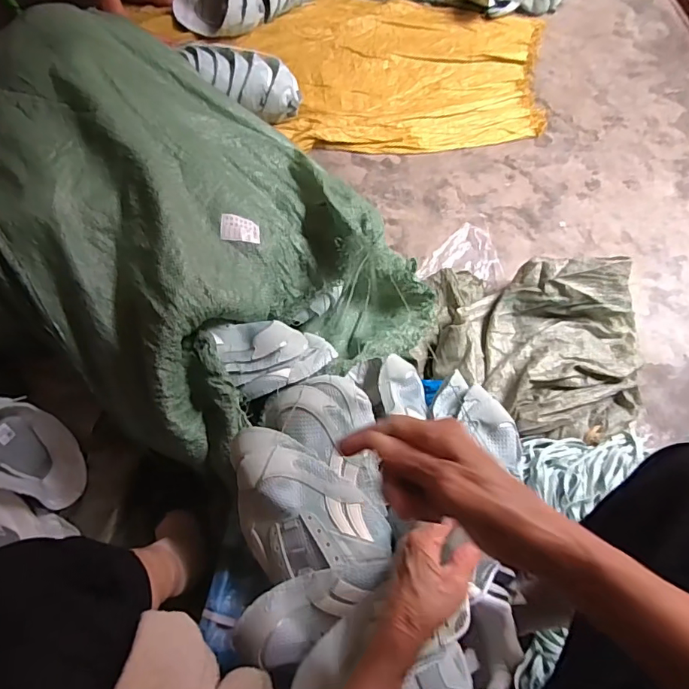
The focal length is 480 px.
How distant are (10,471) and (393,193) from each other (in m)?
0.966

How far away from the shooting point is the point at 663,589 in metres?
0.296

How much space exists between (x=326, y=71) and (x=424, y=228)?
619 mm

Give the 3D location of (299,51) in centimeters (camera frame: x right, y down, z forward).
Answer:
(-13.5, -85.7, 139.0)

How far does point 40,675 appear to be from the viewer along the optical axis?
291 mm

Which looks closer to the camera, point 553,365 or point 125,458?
point 125,458

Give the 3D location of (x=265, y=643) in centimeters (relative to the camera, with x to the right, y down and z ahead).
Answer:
(-8.1, 30.3, 48.3)

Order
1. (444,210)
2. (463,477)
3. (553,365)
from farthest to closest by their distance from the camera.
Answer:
(444,210)
(553,365)
(463,477)

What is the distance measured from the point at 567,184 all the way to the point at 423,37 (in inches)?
25.89

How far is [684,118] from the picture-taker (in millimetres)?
1344

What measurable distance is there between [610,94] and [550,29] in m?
0.343

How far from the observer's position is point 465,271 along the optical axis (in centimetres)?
103.6

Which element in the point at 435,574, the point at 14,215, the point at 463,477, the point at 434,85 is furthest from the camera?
the point at 434,85

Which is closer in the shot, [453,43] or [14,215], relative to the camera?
[14,215]

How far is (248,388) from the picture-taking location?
66.3cm

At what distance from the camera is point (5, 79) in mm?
659

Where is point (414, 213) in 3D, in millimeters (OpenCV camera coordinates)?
(160, -307, 1139)

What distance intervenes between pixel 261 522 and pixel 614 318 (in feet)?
2.514

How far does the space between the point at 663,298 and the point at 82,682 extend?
1.166 m

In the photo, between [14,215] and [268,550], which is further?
[14,215]

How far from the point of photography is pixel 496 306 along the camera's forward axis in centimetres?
96.0

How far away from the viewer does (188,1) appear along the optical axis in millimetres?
1414

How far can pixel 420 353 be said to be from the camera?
890mm
